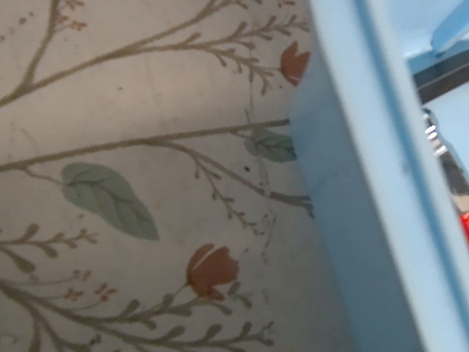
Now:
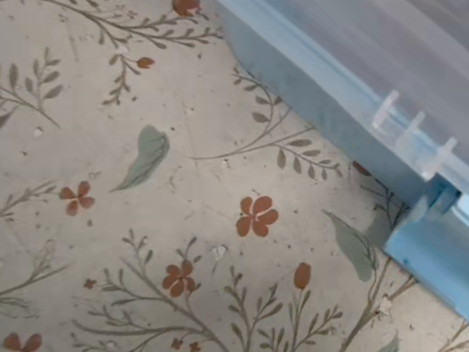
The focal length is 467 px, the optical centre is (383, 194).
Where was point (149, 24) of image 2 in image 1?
[138, 313]
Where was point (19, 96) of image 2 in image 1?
out of view
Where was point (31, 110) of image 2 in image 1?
out of view
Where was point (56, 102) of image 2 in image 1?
out of view
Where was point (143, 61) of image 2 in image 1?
out of view
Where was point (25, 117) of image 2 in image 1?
out of view
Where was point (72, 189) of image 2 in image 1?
out of view
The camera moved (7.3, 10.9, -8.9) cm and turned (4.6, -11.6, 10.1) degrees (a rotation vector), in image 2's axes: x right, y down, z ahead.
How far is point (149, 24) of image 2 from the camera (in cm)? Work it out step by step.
Same point in image 1: (138, 313)
Lens distortion: small, but non-square pixels can throw off triangulation
Depth ≈ 19.9 cm
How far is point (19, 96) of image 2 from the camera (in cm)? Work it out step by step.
Same point in image 1: out of view, so can't triangulate
Depth ≈ 18.7 cm
